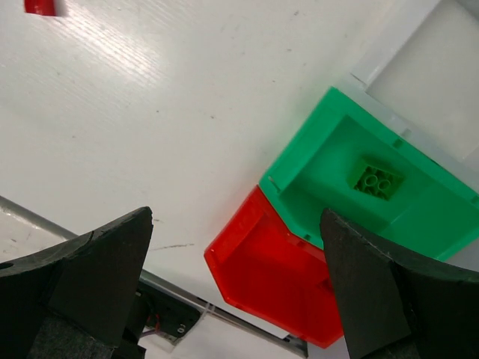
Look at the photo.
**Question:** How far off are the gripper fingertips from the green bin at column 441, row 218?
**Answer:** 0.248 metres.

